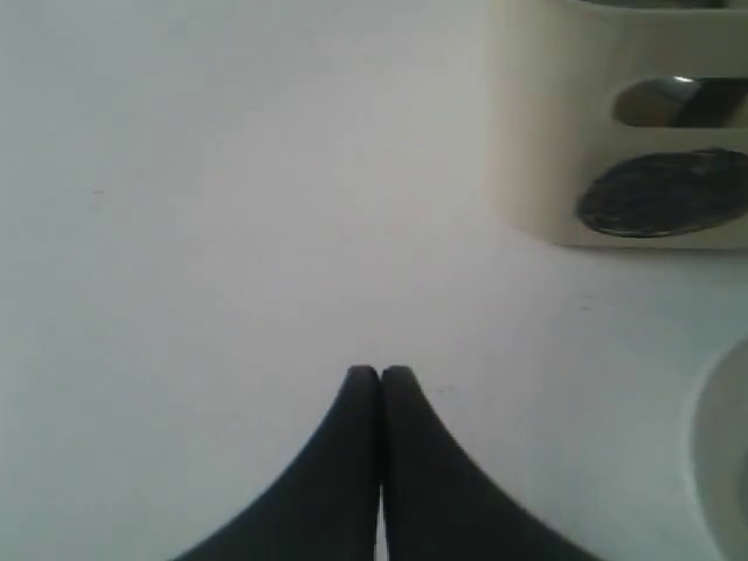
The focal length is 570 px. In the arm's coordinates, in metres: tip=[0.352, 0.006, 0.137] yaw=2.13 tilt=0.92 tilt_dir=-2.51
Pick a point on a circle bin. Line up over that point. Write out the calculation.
Circle bin: pixel (620, 130)
Where the gripper would land: (406, 506)
Offset right in the picture ≈ 0.080 m
Offset up in the picture ≈ 0.107 m
Picture right, in the arm's axes = (cos(yaw), sin(yaw)) = (cos(2.13), sin(2.13)) = (-0.531, 0.848)
Picture up, in the arm's axes = (-sin(yaw), cos(yaw)) = (-0.848, -0.531)
Move = offset right × picture right + offset up × picture up = 0.080 × (-0.531, 0.848) + 0.107 × (-0.848, -0.531) = (-0.133, 0.011) m
Target = tip + move = (0.352, 0.006) + (-0.133, 0.011) = (0.219, 0.017) m
Length of the move = √((-0.133)² + 0.011²) = 0.133 m
Lined up before the move (within 0.02 m)? 0.133 ≥ 0.02, so no
